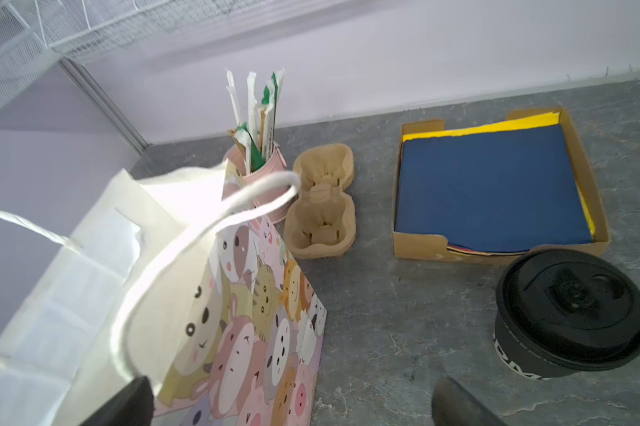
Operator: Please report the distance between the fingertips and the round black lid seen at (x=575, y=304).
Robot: Approx. 23.7 centimeters
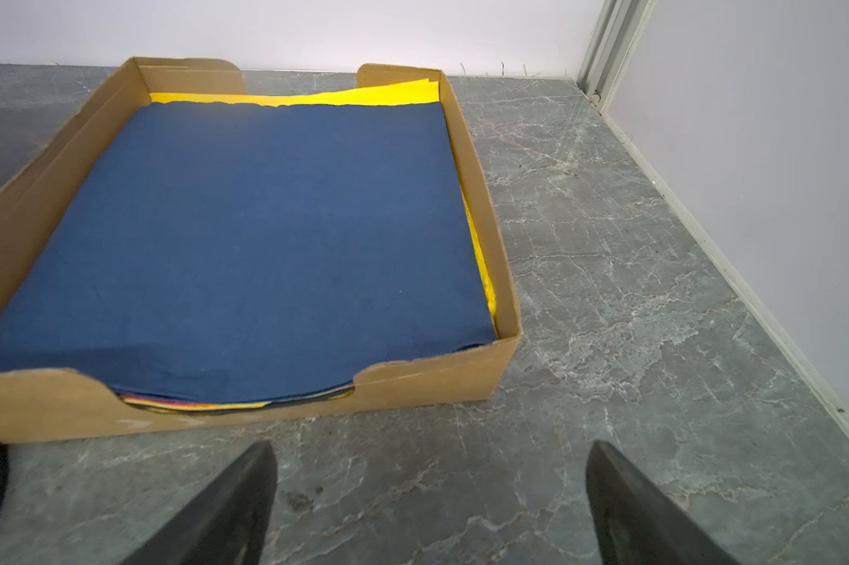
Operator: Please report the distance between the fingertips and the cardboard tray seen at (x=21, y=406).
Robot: Approx. 14.0 centimeters
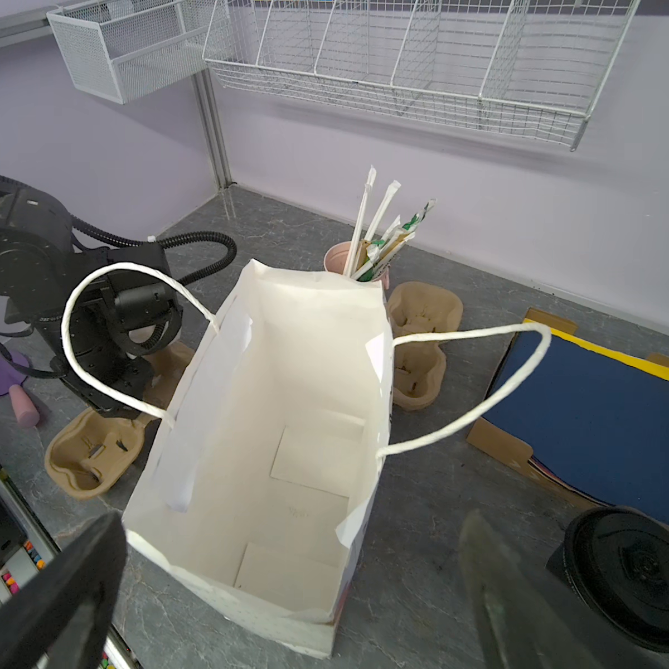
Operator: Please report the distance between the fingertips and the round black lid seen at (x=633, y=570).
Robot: Approx. 33.5 centimeters
